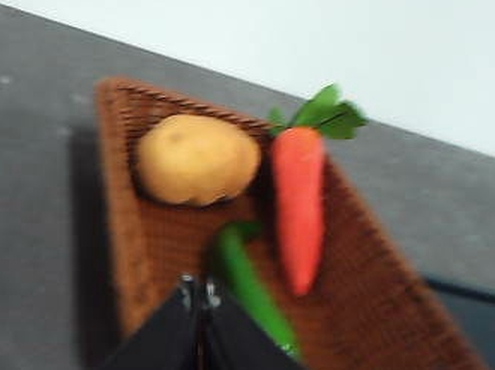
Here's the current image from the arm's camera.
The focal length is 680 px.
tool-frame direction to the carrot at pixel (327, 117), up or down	down
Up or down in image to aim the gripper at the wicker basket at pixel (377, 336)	down
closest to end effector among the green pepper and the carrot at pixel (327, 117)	the green pepper
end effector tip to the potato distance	323 mm
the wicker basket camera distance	392 mm
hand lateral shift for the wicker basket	100 mm to the right
